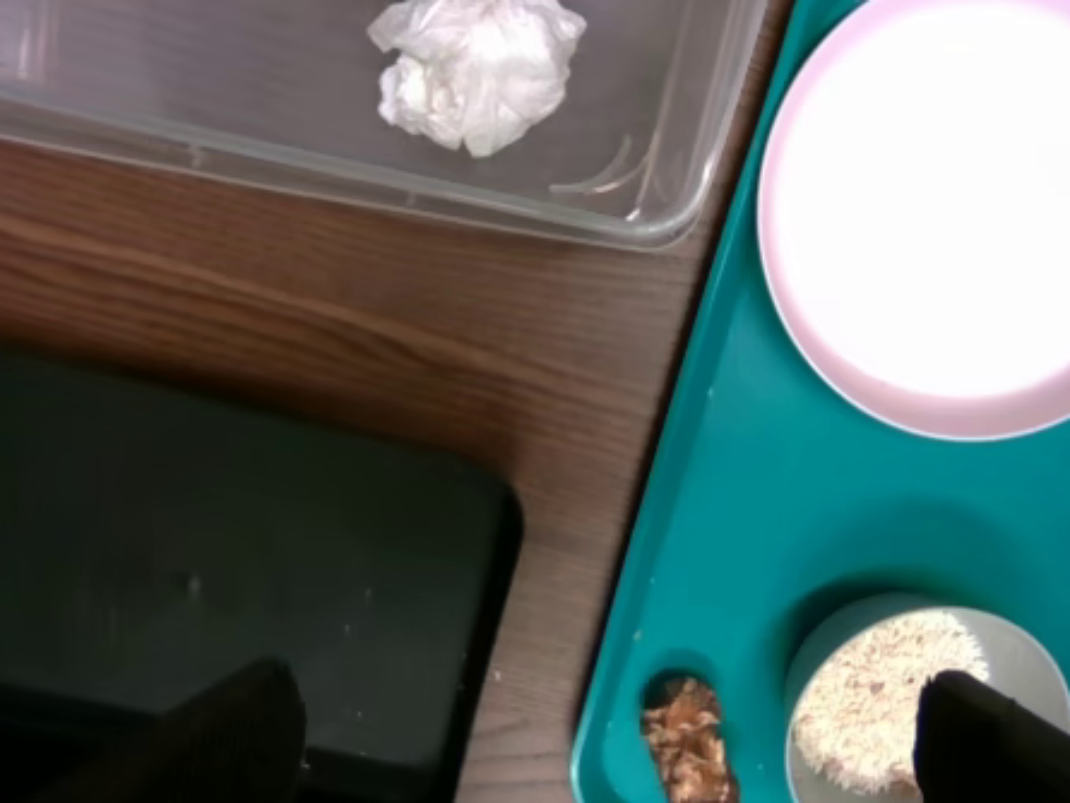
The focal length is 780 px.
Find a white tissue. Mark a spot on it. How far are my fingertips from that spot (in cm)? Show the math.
Where the fingertips would meet: pixel (604, 702), depth ≈ 9.5 cm
White tissue: pixel (474, 85), depth ≈ 27.7 cm
Ahead = object depth - fingertip depth = 27.7 - 9.5 = 18.2 cm
Right of the fingertips ≈ -4.8 cm
Down from the fingertips ≈ -15.5 cm
Total distance = √(ahead² + right² + down²) = √(18.2² + (-4.8)² + (-15.5)²) = 24.4 cm
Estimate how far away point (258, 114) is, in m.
0.31
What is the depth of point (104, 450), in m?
0.33
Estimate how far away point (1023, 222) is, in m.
0.33
